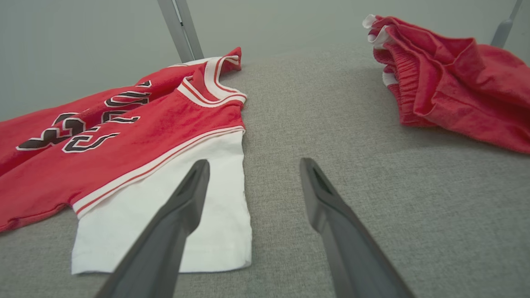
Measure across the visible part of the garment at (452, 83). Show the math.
True size: about 6.2 cm
Endpoints: (442, 127), (463, 38)
Size in the image = sqrt((463 - 442)^2 + (127 - 38)^2) = 91 px
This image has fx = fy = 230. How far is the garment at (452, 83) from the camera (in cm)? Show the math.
Distance from the camera = focal length * true size / size in the image = 230 * 6.2 / 91 = 15.7 cm
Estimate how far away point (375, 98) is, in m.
0.239
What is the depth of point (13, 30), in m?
0.642
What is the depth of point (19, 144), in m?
0.258
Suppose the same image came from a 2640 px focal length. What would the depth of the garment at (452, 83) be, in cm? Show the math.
Distance from the camera = focal length * true size / size in the image = 2640 * 6.2 / 91 = 179.9 cm
